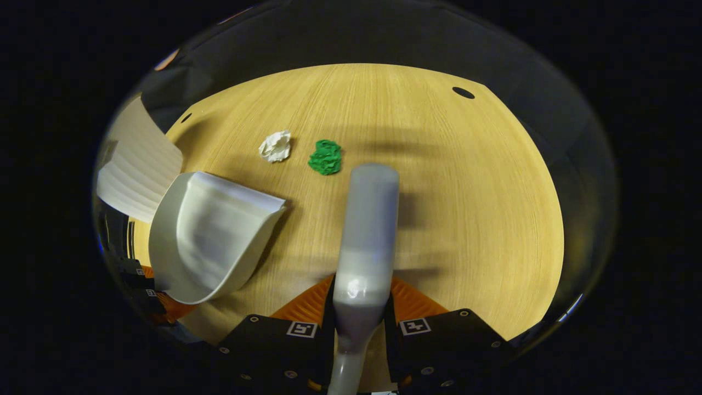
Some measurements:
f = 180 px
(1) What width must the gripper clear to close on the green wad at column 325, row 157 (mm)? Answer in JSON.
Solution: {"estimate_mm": 32}
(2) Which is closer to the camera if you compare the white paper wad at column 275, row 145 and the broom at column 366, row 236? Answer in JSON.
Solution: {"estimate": "broom"}
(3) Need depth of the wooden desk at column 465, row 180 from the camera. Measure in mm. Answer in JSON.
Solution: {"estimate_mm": 172}
